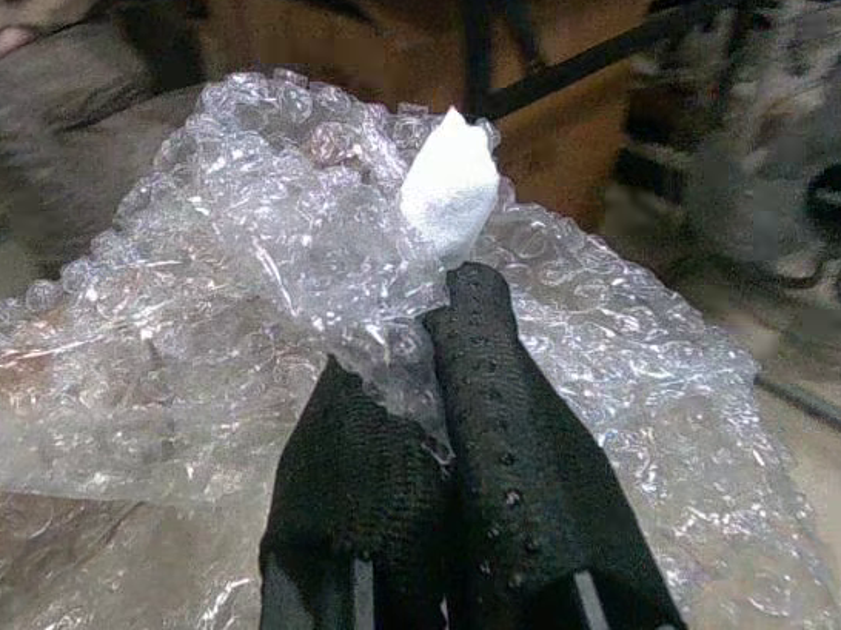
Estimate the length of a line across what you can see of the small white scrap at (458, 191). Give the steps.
True size ~ 1.3 cm
Edge pixels: (411, 167), (492, 209)
Size in pixels = sqrt((492 - 411)**2 + (209 - 167)**2) = 91 px
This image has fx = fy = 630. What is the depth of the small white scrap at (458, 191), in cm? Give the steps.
Depth = focal length * true size / size in pixels = 630 * 1.3 / 91 = 9.0 cm
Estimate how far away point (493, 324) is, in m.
0.077
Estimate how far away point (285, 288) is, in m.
0.073
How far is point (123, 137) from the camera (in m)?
0.909
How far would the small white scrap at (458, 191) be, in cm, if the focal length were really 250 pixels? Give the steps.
Depth = focal length * true size / size in pixels = 250 * 1.3 / 91 = 3.6 cm
